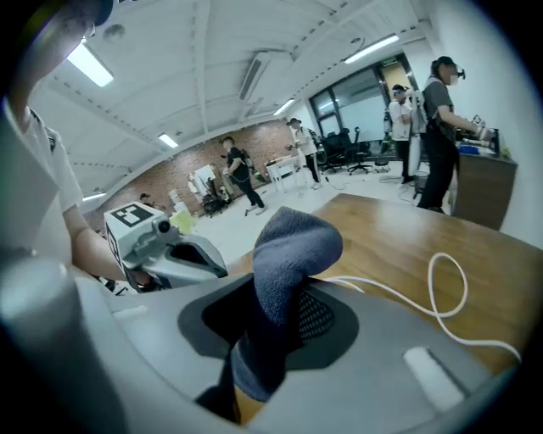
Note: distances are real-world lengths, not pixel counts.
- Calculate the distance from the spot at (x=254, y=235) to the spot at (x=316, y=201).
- Measured in 3D, the distance from the spot at (x=254, y=235) to the spot at (x=316, y=201) is 1.24 meters.
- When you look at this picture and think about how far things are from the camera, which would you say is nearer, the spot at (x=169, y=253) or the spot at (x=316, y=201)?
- In this photo, of the spot at (x=169, y=253) and the spot at (x=316, y=201), the one closer to the camera is the spot at (x=169, y=253).
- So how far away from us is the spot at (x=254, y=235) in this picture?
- The camera sees the spot at (x=254, y=235) at a depth of 2.04 meters.
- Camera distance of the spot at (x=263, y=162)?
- Relative to the camera, the spot at (x=263, y=162) sits at a depth of 5.05 meters.
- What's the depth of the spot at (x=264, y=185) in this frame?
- The spot at (x=264, y=185) lies at roughly 5.20 meters from the camera.
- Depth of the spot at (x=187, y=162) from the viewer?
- The z-distance from the camera to the spot at (x=187, y=162) is 3.99 meters.
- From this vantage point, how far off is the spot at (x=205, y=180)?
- The distance from the camera to the spot at (x=205, y=180) comes out to 4.13 meters.
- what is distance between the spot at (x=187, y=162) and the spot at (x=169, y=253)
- As the crow flies, the spot at (x=187, y=162) to the spot at (x=169, y=253) is 5.18 meters.
